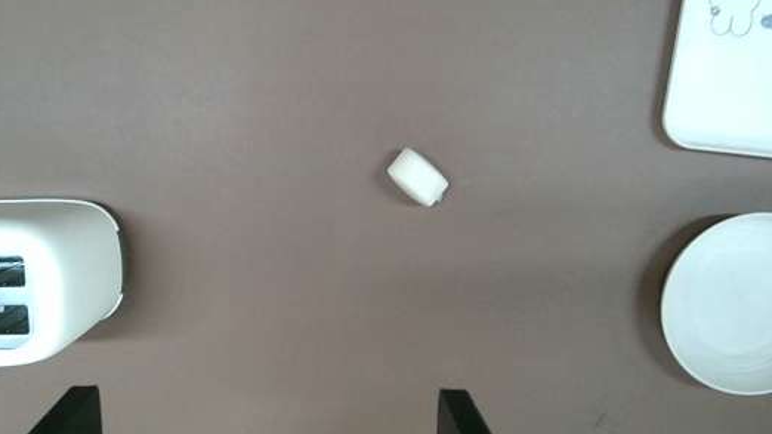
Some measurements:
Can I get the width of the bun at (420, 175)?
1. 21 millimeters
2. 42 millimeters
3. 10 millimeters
2
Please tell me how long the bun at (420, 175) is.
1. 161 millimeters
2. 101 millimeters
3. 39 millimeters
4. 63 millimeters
4
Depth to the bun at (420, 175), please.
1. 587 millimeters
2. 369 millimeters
1
